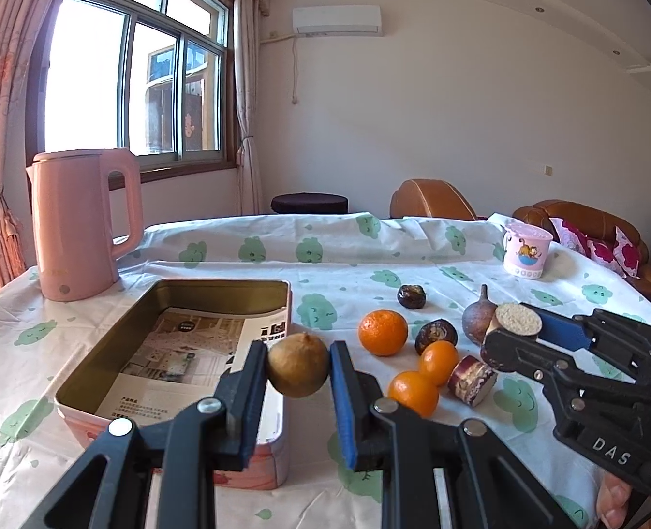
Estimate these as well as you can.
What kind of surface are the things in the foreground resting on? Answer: A table with a patterned tablecloth
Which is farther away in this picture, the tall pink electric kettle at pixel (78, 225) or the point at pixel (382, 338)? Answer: The tall pink electric kettle.
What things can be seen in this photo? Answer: A pink kettle, an open tin lined with newspaper, orange fruits, several brown roundish items, a pink cup, black grippers, a window, an air conditioner and brown leather seats are in view.
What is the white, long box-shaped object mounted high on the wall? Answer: It is an air conditioner.
